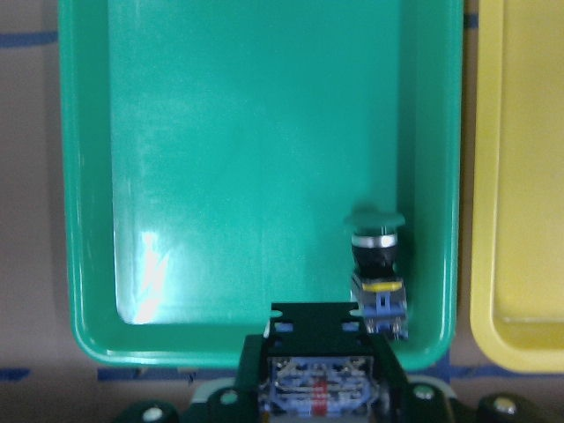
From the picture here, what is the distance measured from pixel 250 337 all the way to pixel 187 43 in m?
0.21

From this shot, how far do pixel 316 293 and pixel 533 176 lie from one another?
167 millimetres

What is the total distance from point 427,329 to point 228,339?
133 mm

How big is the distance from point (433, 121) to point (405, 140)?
0.075 feet

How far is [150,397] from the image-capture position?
300mm

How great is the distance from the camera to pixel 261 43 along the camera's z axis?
0.28m

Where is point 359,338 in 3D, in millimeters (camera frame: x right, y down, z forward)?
(27, 45, 145)

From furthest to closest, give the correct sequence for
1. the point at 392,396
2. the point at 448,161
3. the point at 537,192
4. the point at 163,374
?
the point at 163,374, the point at 537,192, the point at 448,161, the point at 392,396

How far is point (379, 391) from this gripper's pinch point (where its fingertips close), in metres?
0.05

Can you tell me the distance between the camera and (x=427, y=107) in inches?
10.37

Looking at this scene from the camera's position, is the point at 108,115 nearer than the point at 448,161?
No

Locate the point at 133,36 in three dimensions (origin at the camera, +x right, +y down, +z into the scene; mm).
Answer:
(-102, -119, 278)

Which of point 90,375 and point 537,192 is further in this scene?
point 90,375

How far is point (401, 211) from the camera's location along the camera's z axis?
280mm

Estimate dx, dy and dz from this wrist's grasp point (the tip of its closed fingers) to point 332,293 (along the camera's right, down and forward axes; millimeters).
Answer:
(22, 0, 127)

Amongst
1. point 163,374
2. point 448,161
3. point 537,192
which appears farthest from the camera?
point 163,374

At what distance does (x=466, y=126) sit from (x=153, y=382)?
282mm

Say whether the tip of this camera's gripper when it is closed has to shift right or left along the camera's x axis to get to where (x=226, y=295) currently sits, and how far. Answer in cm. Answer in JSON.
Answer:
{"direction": "left", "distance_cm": 5.3}

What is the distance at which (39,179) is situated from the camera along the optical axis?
29.1cm

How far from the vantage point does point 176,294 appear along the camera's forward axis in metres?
0.29

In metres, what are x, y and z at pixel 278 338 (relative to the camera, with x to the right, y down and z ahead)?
(-0.002, 0.045, 0.145)

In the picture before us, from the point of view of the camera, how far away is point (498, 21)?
24.0cm

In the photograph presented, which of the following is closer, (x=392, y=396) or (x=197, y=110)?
(x=392, y=396)

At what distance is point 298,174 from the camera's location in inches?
11.08

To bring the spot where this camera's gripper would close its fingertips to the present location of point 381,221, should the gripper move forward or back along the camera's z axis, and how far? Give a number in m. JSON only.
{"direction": "forward", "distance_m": 0.088}

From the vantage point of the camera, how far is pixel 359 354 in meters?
0.13

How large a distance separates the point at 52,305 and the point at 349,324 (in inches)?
9.55
